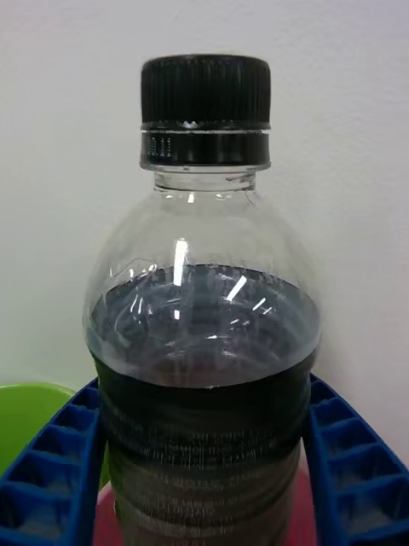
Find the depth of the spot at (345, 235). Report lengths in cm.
18.8 cm.
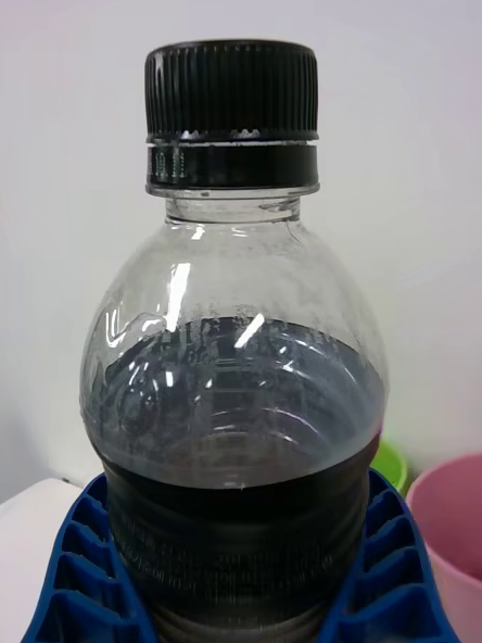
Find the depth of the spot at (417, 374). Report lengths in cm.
41.9 cm.
